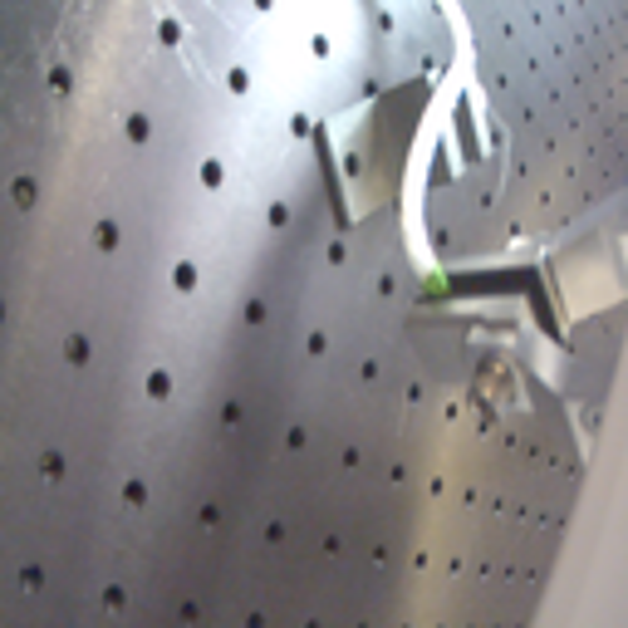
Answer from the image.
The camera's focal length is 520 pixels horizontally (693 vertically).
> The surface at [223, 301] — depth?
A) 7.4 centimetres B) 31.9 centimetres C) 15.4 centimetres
C
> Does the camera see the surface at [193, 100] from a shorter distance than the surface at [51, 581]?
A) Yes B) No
B
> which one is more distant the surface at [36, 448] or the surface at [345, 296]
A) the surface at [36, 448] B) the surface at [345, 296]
B
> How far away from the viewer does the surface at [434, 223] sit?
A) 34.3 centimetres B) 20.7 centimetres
B
